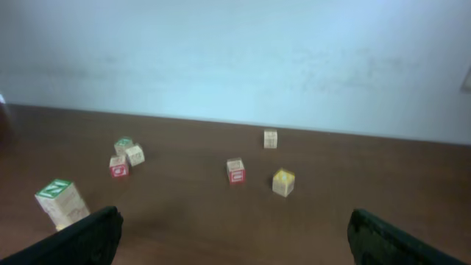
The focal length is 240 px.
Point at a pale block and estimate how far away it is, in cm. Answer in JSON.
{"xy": [59, 199], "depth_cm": 28.6}
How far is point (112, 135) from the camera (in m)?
0.646
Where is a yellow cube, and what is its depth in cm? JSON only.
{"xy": [283, 179], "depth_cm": 43.1}
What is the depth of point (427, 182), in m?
0.458
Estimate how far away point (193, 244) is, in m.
0.356
